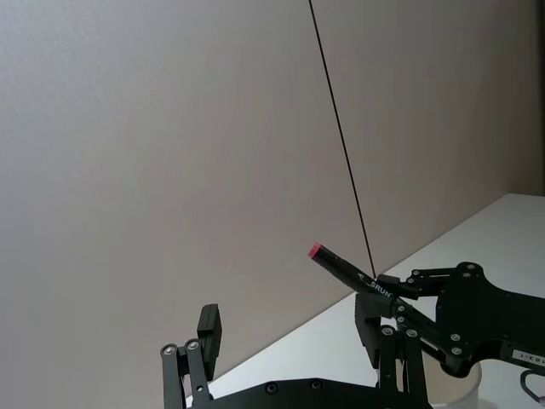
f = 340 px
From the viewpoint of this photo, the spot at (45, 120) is 36.7 cm away.
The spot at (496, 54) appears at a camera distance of 67.7 cm.
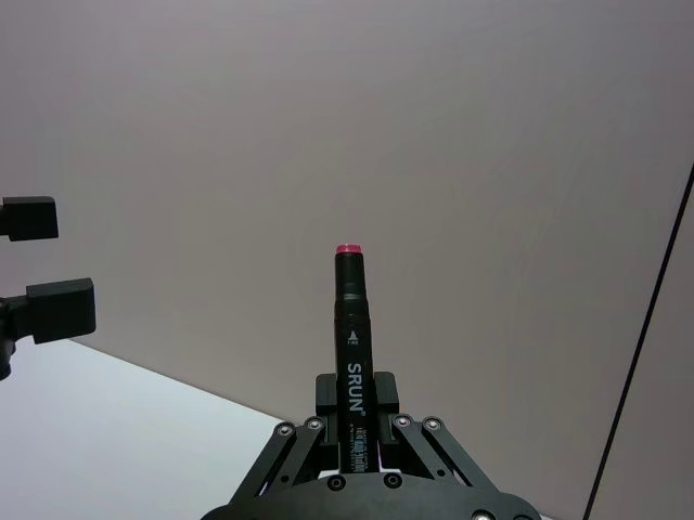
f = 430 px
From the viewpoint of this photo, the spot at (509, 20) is 37.1 cm away.
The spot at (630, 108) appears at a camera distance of 34.6 cm.
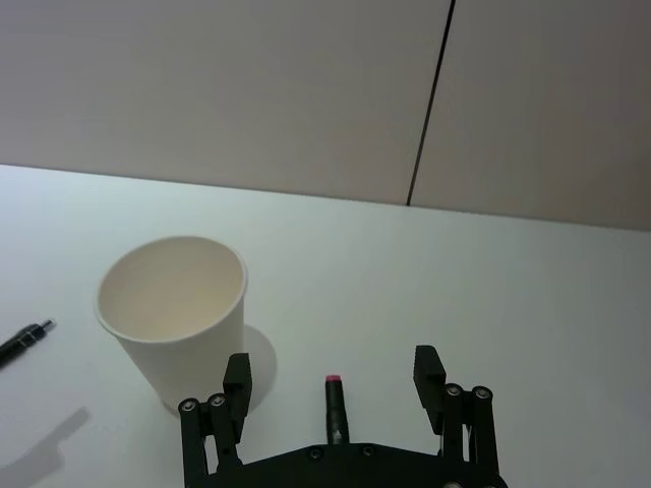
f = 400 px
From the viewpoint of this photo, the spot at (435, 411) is 14.7 cm away.
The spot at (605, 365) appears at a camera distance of 35.7 cm.
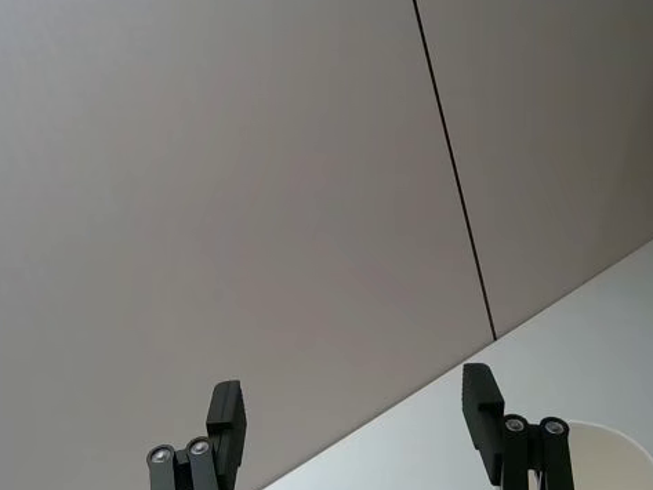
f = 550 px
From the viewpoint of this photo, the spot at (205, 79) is 43.2 cm away.
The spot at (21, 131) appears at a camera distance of 38.4 cm.
